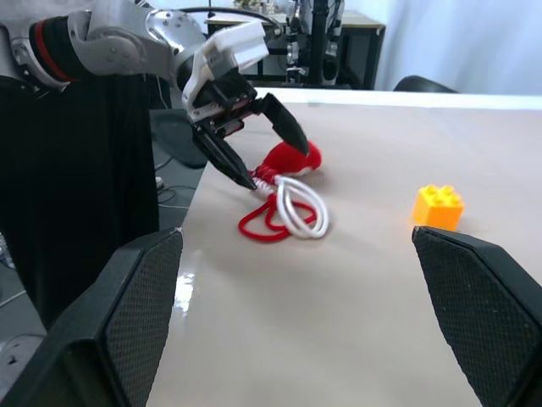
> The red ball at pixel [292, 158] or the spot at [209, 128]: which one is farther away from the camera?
The red ball at pixel [292, 158]
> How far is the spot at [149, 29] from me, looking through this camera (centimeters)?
30.1 cm
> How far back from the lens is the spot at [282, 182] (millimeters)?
341 mm
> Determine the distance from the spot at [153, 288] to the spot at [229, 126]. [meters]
0.264 m
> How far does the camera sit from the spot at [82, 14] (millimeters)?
298 mm
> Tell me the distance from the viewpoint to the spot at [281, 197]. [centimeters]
32.5 cm
